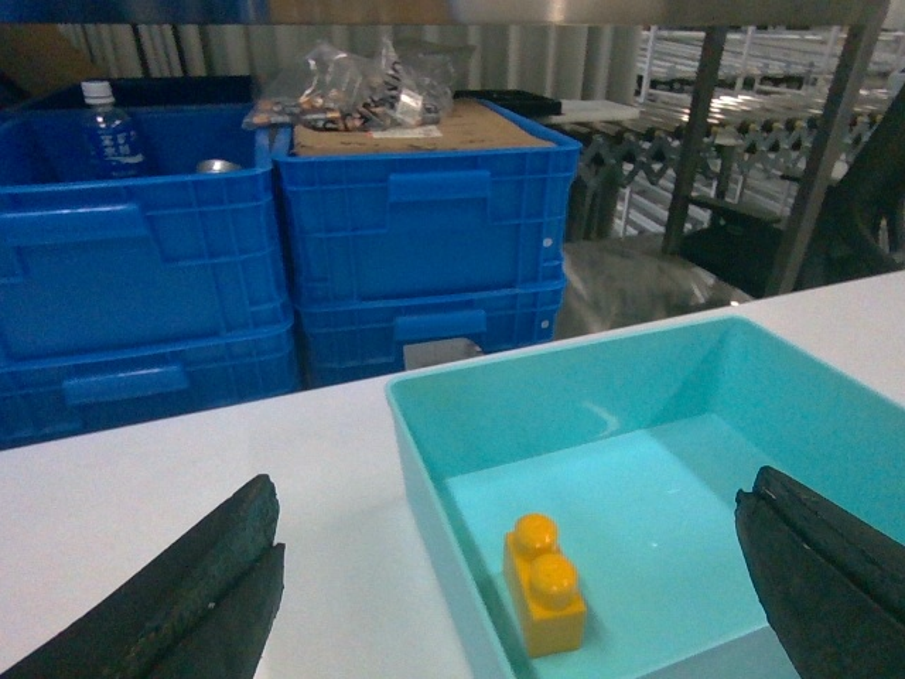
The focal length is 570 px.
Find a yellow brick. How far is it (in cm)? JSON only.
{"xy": [547, 583], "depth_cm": 30.0}
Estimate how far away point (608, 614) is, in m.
0.344
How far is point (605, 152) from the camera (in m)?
1.629
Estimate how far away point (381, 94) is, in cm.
73.2
